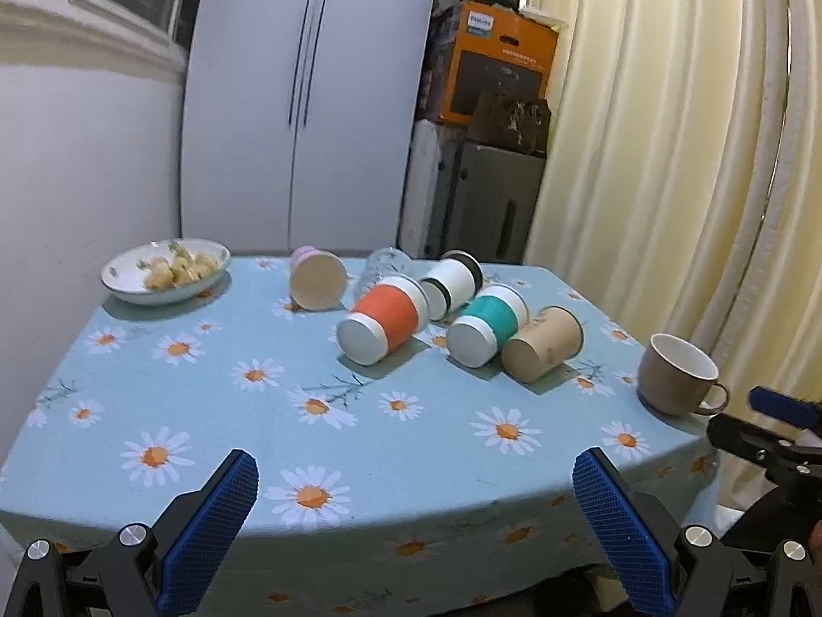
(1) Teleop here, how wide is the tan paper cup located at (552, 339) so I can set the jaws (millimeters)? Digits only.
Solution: 57
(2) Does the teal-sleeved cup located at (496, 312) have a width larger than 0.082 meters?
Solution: no
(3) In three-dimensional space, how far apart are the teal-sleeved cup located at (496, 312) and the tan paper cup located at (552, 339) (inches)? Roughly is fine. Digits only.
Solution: 3
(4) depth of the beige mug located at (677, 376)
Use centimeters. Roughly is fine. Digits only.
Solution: 37
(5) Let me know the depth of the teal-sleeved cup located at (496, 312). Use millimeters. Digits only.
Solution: 427
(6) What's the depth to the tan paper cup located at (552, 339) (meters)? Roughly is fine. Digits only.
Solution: 0.41
